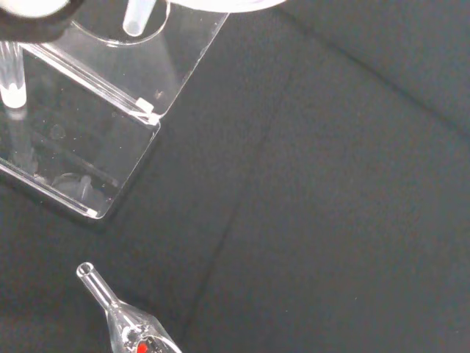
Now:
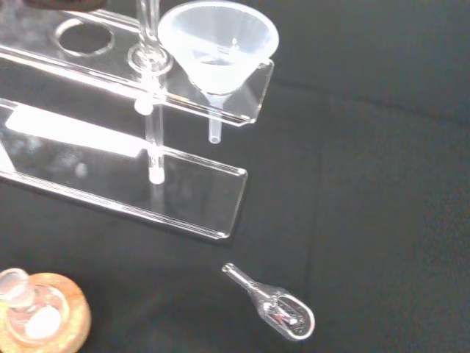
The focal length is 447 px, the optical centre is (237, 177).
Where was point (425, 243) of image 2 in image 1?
[355, 276]
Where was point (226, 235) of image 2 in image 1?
[99, 216]
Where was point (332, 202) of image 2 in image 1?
[262, 196]
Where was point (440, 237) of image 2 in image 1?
[375, 272]
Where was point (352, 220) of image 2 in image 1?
[280, 226]
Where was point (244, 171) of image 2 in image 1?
[157, 122]
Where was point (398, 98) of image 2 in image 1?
[390, 68]
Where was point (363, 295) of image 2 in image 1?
[261, 333]
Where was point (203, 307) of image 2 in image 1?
[33, 318]
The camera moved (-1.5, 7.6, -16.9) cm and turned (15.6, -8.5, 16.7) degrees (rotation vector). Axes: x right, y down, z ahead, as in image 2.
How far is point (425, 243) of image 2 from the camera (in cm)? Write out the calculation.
Match in image 1: (355, 276)
Lens distortion: small
Without the rotation = (355, 276) rotated by (-15.6, 8.5, -16.7) degrees = (492, 367)
Disparity in y = 367 - 243 = 124 px
Pixels from centre = 367 - 177 = 190 px
Depth = (focal length * move down - pixels from centre * move ahead) / disparity = (447 * 7.6 - 190 * (-16.9)) / 124 = (3397.2 - (-3211)) / 124 = 6608.2 / 124 = 53.3 cm
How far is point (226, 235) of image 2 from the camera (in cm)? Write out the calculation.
Match in image 1: (99, 216)
Lens distortion: small
Without the rotation = (99, 216) rotated by (-15.6, 8.5, -16.7) degrees = (197, 371)
Disparity in y = 371 - 235 = 136 px
Pixels from centre = 371 - 177 = 194 px
Depth = (focal length * move down - pixels from centre * move ahead) / disparity = (447 * 7.6 - 194 * (-16.9)) / 136 = (3397.2 - (-3278.6)) / 136 = 6675.8 / 136 = 49.1 cm
